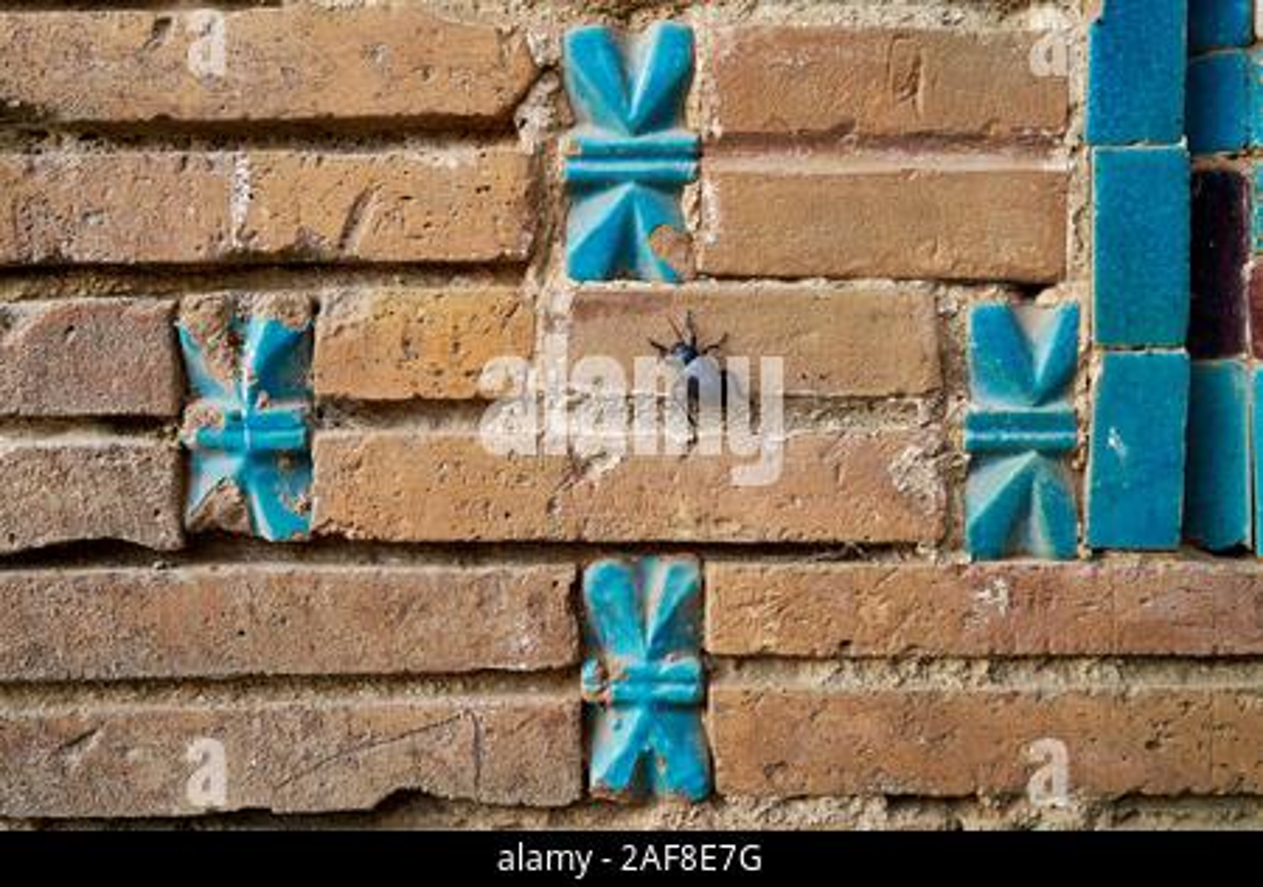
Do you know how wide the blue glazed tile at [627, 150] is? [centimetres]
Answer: 4.7 cm
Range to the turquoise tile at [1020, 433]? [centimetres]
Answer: 60.4 cm
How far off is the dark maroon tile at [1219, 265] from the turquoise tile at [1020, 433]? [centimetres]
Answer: 10.2 cm
